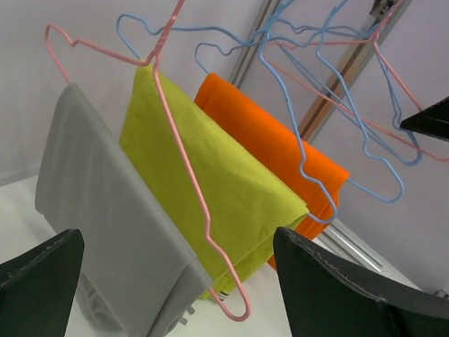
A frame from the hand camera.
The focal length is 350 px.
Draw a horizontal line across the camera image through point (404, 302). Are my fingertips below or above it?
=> Above.
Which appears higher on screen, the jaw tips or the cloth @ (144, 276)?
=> The jaw tips.
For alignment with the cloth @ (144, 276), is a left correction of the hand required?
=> Yep.
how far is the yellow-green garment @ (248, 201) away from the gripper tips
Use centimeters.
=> Roughly 32.5 cm.
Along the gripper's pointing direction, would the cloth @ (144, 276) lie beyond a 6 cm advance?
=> Yep.
